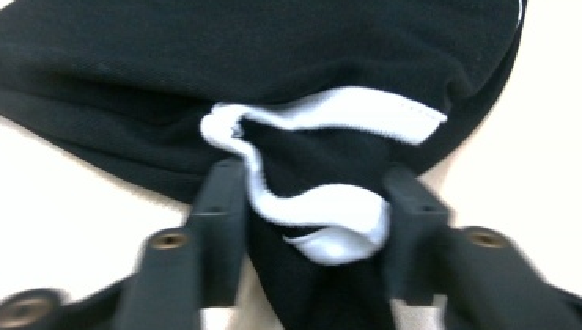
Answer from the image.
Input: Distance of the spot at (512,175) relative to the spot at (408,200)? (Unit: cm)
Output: 8.7 centimeters.
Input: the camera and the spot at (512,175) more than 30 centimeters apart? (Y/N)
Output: N.
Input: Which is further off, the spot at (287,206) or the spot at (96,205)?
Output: The spot at (96,205).
